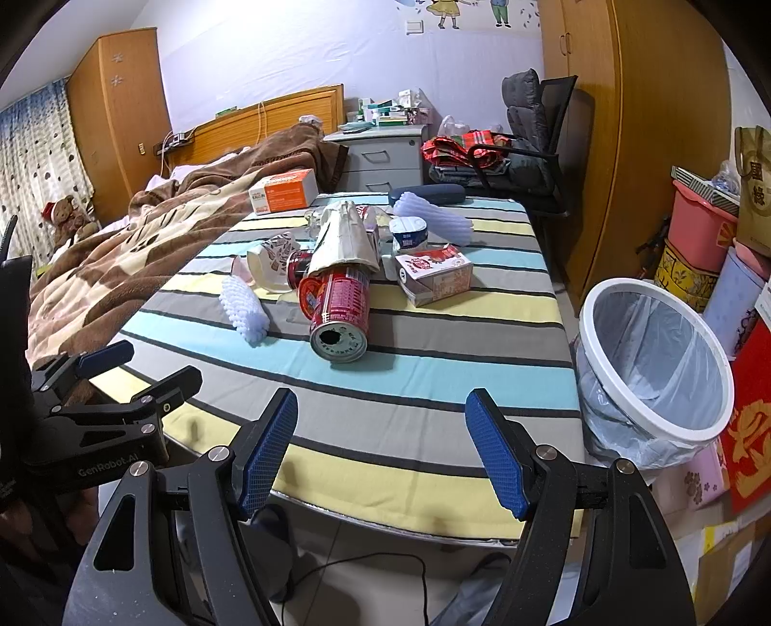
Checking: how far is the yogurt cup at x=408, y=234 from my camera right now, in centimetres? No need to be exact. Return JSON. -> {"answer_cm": 32}
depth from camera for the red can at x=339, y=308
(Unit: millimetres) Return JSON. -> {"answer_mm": 237}
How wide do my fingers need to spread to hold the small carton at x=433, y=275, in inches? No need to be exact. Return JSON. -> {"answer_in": 3}
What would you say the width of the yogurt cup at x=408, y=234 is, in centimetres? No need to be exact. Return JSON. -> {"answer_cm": 4}
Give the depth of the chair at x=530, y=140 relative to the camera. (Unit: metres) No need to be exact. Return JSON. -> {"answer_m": 0.75}
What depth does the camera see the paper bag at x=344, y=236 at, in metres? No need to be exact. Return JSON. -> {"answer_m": 0.28}
